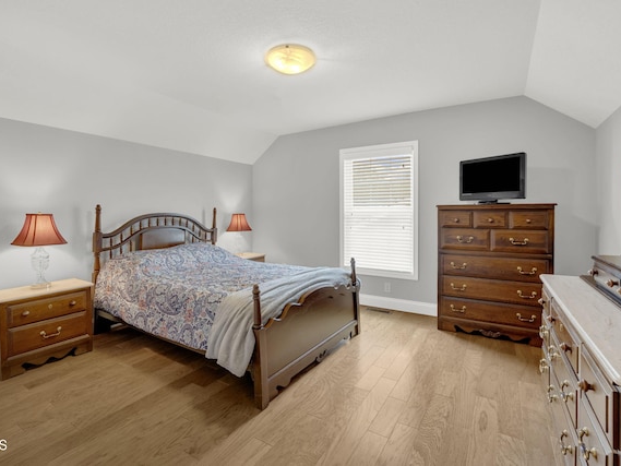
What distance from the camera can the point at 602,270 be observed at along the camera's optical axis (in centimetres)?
181

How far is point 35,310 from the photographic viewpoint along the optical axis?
2.72m

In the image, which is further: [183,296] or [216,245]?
[216,245]

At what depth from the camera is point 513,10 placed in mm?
2126

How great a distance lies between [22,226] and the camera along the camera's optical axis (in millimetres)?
3056

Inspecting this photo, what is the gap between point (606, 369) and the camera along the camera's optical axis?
98 centimetres

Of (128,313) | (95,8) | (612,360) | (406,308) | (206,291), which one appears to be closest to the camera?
(612,360)

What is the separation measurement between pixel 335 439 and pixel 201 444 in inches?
30.8

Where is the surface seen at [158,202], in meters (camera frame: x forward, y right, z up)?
(4.24, -1.98, 0.40)

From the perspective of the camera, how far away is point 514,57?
9.05ft

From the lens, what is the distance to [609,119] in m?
2.95

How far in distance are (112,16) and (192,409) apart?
2.64 metres

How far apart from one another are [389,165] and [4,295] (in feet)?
14.0

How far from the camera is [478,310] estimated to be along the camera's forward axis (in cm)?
348

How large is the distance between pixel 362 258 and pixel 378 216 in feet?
2.05

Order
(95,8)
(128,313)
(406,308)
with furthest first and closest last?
(406,308) > (128,313) > (95,8)

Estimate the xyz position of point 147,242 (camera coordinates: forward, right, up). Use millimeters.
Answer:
(3978, -1990, -121)

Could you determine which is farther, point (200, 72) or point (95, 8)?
point (200, 72)

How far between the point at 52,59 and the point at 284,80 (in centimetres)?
192

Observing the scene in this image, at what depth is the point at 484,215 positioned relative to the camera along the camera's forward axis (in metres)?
3.41

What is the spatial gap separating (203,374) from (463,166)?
3.27 m

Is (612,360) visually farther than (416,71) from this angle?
No

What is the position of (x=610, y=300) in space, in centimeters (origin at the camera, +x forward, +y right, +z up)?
(158, 138, -31)
